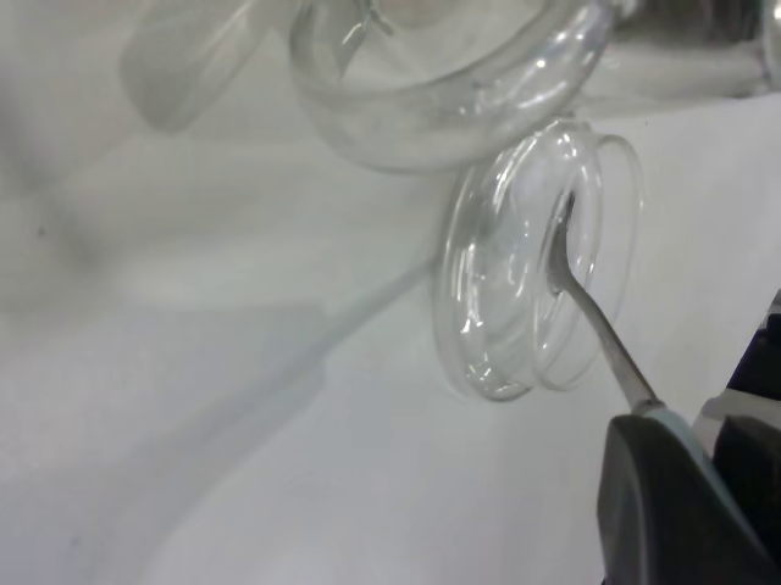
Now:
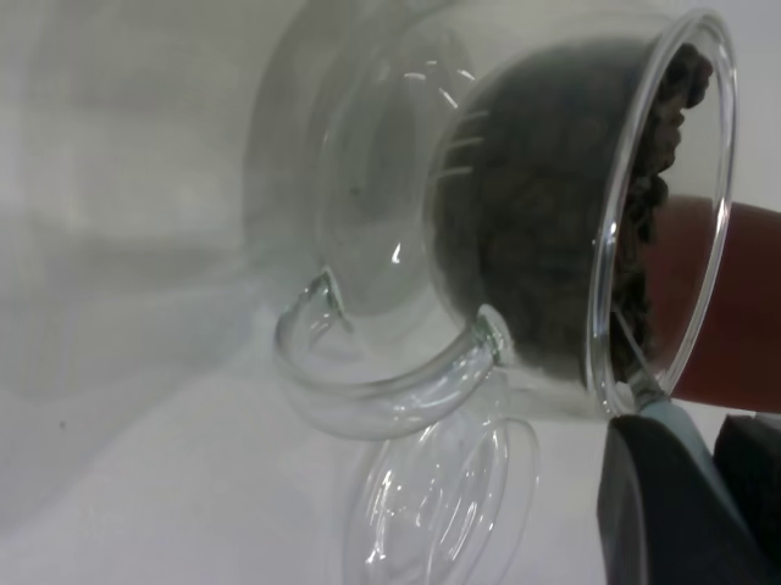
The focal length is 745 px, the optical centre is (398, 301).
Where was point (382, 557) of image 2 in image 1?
[479, 324]
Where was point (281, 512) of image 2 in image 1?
[354, 297]
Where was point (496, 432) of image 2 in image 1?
[583, 163]
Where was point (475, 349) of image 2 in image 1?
[585, 3]
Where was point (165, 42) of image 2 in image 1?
out of view
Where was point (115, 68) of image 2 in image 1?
out of view
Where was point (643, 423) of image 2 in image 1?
on the gripper
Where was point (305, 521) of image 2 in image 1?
[385, 301]
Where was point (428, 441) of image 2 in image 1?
[509, 187]
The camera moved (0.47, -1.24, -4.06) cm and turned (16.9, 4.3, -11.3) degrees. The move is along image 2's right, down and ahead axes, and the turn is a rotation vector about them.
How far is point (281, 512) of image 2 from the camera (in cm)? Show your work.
In image 1: (354, 297)
Lens distortion: small
With the camera's turn undone = (354, 297) rotated by (-16.9, -4.3, 11.3) degrees = (274, 507)
Disparity in x = 274 − 281 = -7 px, too small to triangulate
Estimated depth ≈ 20.2 cm
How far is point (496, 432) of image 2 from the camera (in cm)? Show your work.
In image 1: (583, 163)
Lens distortion: small
With the camera's turn undone = (583, 163) rotated by (-16.9, -4.3, 11.3) degrees = (525, 416)
Disparity in x = 525 − 496 = 29 px
Pixels from centre = 525 − 398 = 127 px
Depth = (focal length × move right − pixels from centre × move ahead) / disparity = (745 × 0.47 − 127 × (-4.06)) / 29 = (350.15 − (-515.62)) / 29 = 865.77 / 29 = 29.9 cm
